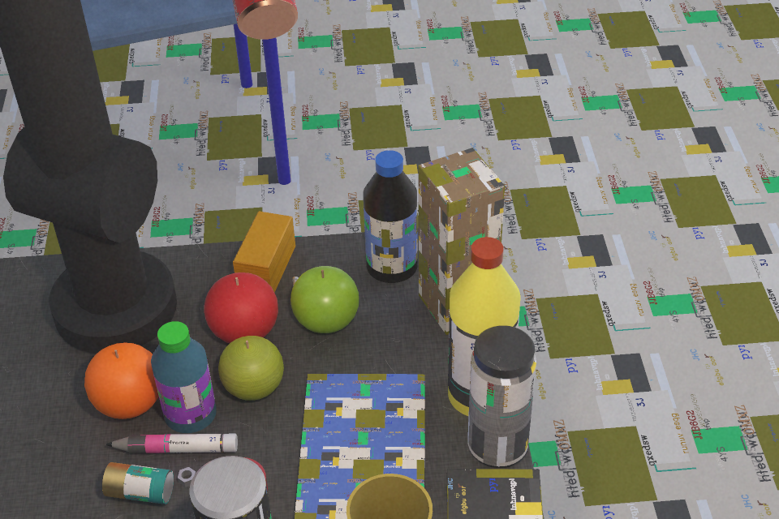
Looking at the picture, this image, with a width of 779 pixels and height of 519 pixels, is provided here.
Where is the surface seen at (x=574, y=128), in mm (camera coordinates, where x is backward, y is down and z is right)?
(-2778, -302, 428)

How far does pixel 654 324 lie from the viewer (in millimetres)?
2333

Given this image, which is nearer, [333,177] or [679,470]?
[679,470]

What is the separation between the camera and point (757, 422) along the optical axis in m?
2.16

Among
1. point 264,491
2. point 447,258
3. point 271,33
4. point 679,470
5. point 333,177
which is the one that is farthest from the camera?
point 333,177

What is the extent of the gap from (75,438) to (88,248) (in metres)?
0.20

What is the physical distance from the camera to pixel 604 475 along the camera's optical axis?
2.08m

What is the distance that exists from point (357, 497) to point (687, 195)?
1.72 metres

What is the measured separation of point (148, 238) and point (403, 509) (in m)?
1.56

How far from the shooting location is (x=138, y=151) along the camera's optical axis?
3.942 ft

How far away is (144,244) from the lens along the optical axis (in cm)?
252.7

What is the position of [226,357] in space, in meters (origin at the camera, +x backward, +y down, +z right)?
(-1.232, 0.100, -0.167)

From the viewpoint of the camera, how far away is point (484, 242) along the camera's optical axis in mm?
1122

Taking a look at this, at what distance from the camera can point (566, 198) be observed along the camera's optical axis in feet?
8.54

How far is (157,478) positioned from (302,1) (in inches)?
87.68

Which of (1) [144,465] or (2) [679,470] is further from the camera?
(2) [679,470]

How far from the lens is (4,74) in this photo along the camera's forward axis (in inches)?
117.35

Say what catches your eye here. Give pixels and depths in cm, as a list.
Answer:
- bottle (390, 220): 131.5 cm
- box (454, 222): 120.8 cm
